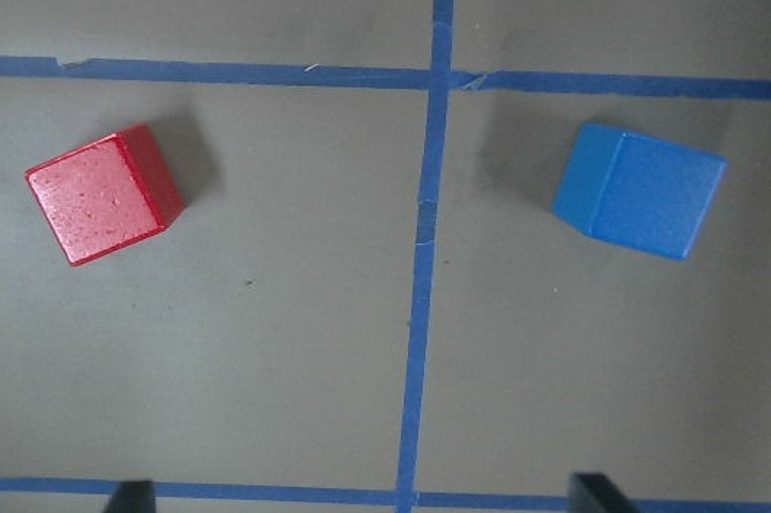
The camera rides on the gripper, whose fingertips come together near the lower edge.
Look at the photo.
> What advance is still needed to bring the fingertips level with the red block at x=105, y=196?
The remaining forward travel before the fingers are even with the red block at x=105, y=196 is 15.1 centimetres.
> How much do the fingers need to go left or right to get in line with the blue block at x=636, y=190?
The left-right offset of the blue block at x=636, y=190 with respect to the end effector is 13.2 centimetres right.
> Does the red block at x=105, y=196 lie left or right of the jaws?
Aligning the TCP with the red block at x=105, y=196 requires a shift to the left.
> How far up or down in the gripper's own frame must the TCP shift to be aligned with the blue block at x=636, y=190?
The up/down move of the end effector in its own frame that lines it up with the blue block at x=636, y=190 is 6.7 centimetres up.
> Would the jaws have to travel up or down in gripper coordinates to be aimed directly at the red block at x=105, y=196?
To aim directly at the red block at x=105, y=196, the end effector must shift, in its own frame, up.
